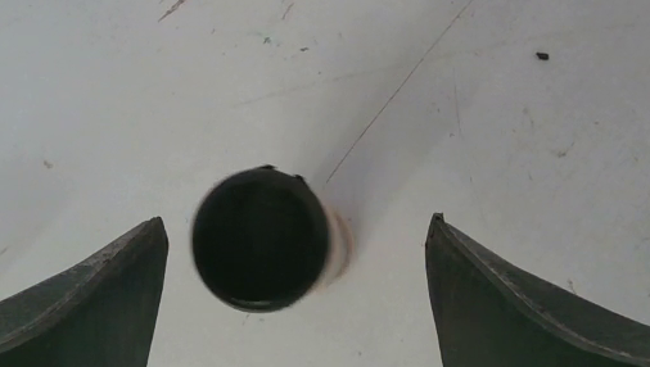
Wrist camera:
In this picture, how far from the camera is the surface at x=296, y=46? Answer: Around 10.7 inches.
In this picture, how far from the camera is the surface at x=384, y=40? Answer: Around 10.7 inches.
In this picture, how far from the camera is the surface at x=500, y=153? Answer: Around 10.5 inches.
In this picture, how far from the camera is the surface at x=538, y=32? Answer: Around 10.8 inches.
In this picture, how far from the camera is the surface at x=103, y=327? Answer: Around 3.9 inches.
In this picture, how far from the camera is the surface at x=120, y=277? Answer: Around 4.2 inches.
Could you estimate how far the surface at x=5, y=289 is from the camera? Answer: Around 10.1 inches.
